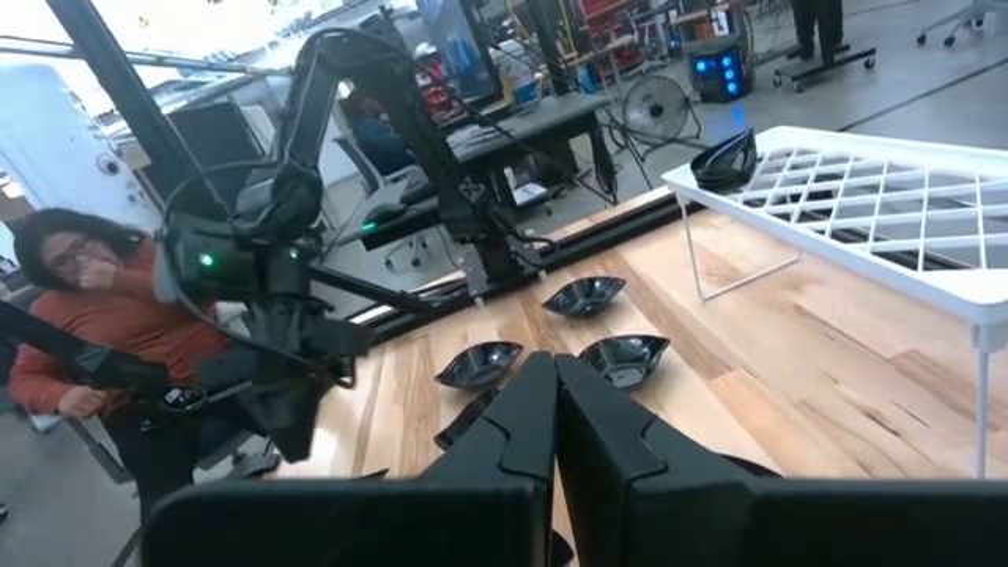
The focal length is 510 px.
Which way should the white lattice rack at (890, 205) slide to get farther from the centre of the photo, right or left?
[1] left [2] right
[2]
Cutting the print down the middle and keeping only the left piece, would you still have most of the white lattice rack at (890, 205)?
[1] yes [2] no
[2]
